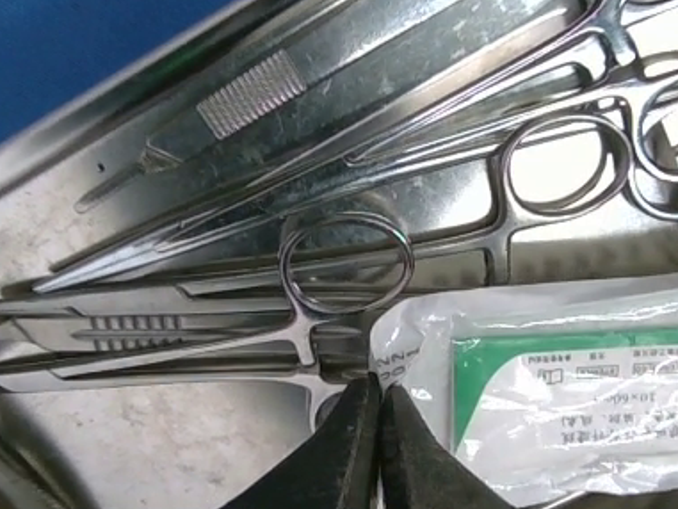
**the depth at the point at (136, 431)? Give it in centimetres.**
17.1 cm

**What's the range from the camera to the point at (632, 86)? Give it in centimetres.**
14.3 cm

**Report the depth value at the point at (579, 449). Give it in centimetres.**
14.7 cm

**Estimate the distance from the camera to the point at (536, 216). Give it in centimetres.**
15.3 cm

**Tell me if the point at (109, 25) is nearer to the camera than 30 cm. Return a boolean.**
True

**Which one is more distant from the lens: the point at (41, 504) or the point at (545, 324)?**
The point at (41, 504)

